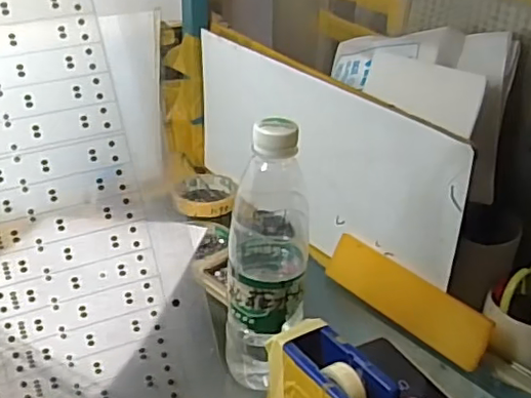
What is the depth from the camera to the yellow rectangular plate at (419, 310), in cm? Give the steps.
Edges: (334, 251), (485, 351)
Real size across the line of sight ≈ 18.1 cm
Apparent size = √((485 - 334)² + (351 - 251)²) = 181 px
Focal length ≈ 600 px
Distance = focal length · real size / apparent size = 600 · 18.1 / 181 = 60.0 cm
